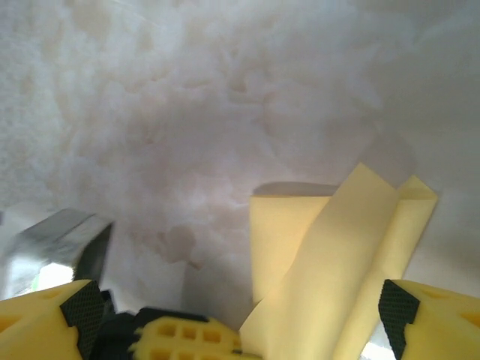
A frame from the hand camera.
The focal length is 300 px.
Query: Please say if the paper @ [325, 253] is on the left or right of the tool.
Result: Right
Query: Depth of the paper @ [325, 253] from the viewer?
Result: 12.5cm
